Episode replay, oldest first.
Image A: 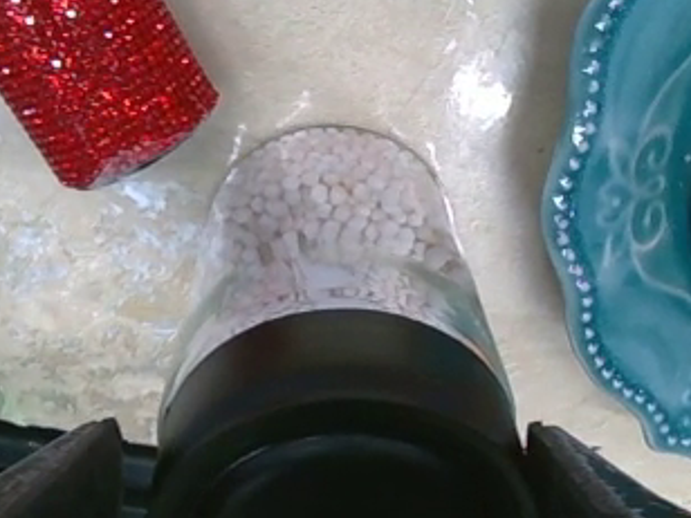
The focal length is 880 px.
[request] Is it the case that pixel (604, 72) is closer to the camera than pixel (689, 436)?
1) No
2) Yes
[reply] 2
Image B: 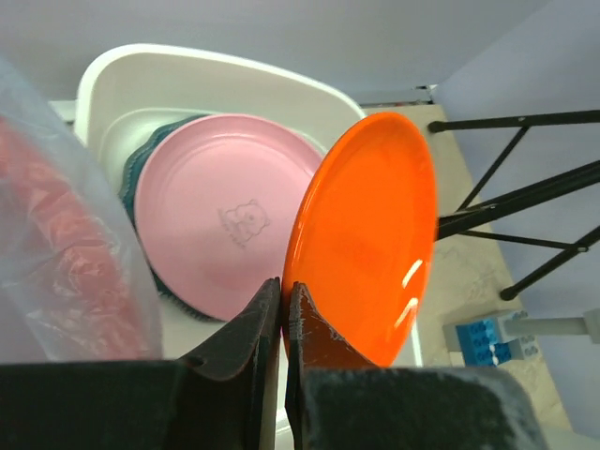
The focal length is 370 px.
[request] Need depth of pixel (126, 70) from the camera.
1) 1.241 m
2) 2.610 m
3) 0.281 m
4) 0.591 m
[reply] 3
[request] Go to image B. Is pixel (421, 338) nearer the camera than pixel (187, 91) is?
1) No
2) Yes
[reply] 1
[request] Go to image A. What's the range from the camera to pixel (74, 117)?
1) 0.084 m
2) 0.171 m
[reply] 2
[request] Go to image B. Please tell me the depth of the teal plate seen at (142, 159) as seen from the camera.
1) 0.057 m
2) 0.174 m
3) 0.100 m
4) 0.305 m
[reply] 4
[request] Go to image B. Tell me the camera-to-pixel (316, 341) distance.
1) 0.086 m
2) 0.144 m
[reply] 1
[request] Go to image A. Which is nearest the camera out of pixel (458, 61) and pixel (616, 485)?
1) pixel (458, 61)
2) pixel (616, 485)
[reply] 2
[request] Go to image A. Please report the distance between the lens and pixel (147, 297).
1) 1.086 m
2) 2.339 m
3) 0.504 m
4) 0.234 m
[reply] 4
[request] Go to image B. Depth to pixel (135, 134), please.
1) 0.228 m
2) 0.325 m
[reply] 2
